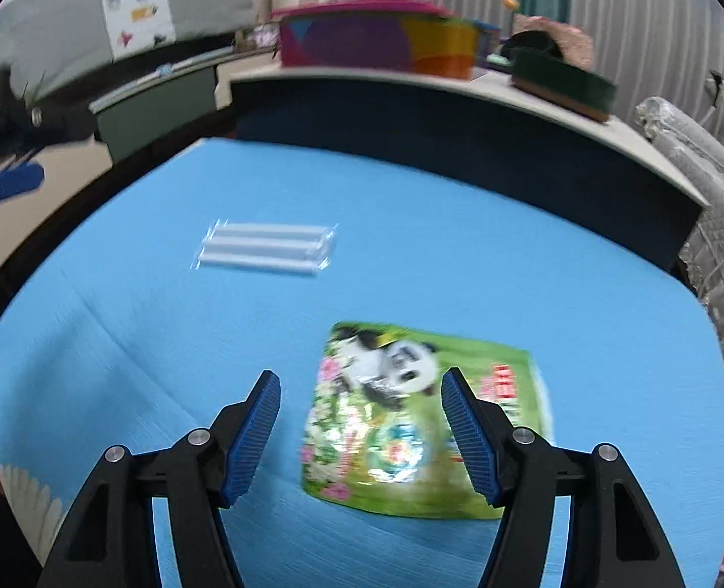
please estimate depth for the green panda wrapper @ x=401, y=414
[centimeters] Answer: I'd estimate 13 cm.
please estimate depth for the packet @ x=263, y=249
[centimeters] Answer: I'd estimate 21 cm.
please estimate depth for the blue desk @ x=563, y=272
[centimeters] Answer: I'd estimate 21 cm.
